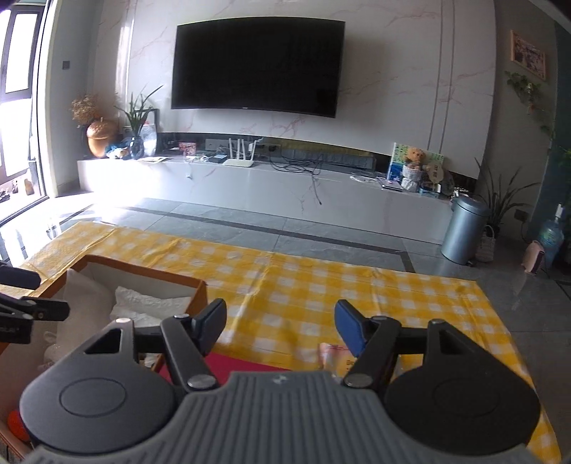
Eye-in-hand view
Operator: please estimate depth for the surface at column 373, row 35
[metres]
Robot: 1.27
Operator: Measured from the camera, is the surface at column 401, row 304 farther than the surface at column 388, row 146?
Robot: nope
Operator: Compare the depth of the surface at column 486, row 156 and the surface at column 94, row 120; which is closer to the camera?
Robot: surface at column 486, row 156
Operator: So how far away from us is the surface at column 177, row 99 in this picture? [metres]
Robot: 1.61
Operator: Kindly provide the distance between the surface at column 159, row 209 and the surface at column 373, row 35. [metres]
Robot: 1.85
